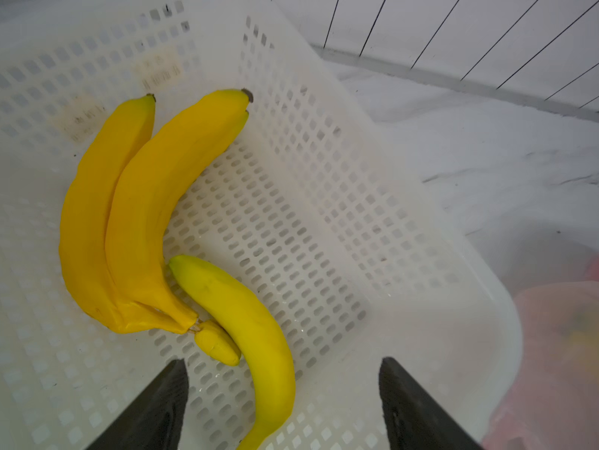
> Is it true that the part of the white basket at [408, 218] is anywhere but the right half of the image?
No
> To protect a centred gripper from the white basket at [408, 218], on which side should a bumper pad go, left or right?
Right
